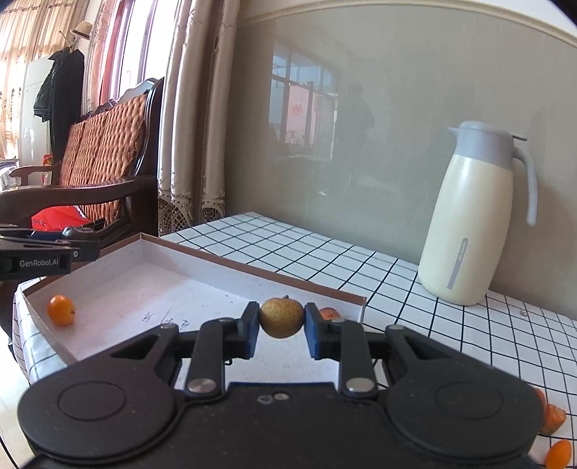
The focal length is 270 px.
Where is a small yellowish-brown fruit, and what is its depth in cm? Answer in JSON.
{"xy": [282, 318], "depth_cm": 12.8}
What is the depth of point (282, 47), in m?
0.54
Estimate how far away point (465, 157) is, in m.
0.31
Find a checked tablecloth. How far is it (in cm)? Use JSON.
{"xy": [360, 267], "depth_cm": 44.8}
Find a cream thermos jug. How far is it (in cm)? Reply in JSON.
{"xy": [472, 216], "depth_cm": 30.5}
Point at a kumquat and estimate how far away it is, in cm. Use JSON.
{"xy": [61, 310], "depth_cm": 21.3}
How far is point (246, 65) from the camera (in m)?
0.61
